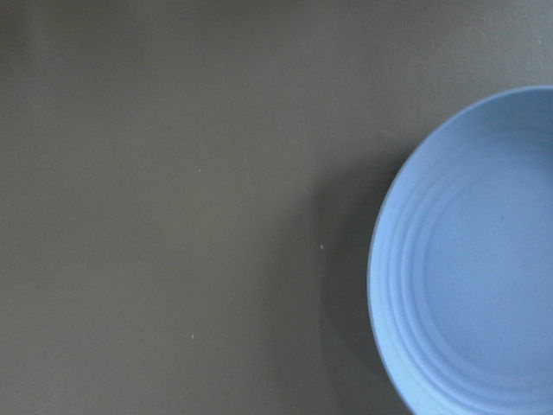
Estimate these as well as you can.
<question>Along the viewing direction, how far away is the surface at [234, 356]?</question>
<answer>Around 24.7 centimetres.</answer>
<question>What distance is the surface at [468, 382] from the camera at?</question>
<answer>Around 25.6 centimetres.</answer>
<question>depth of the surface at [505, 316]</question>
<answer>Around 25.9 centimetres.</answer>
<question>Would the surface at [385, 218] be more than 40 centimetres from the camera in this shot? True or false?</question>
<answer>False.</answer>
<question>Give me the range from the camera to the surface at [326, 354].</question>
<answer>Around 25.2 centimetres.</answer>
